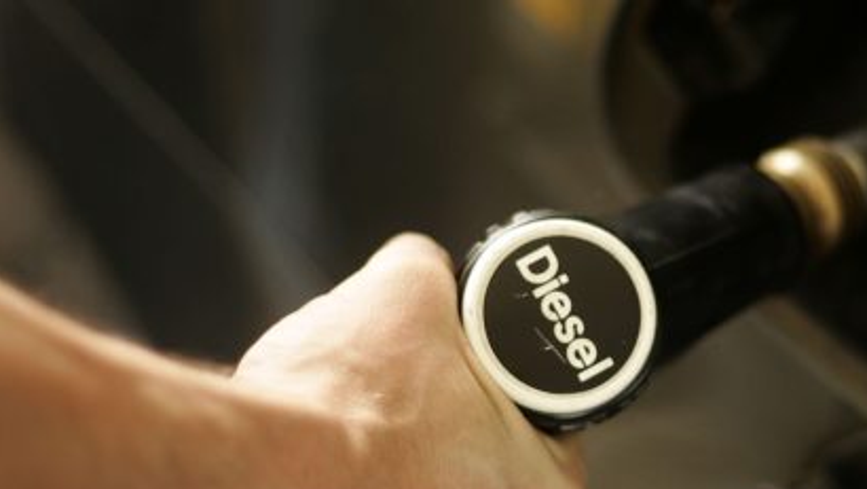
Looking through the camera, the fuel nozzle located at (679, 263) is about 23.9 in away.
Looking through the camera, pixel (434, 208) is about 33.4 in away.
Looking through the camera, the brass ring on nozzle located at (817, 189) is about 26.3 in away.
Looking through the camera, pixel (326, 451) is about 20.3 in away.
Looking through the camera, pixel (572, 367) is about 22.4 in away.
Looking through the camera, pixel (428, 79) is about 32.3 in away.
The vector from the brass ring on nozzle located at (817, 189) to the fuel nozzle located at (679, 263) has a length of 3.2 in.
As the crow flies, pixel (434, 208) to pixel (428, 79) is 2.3 in.
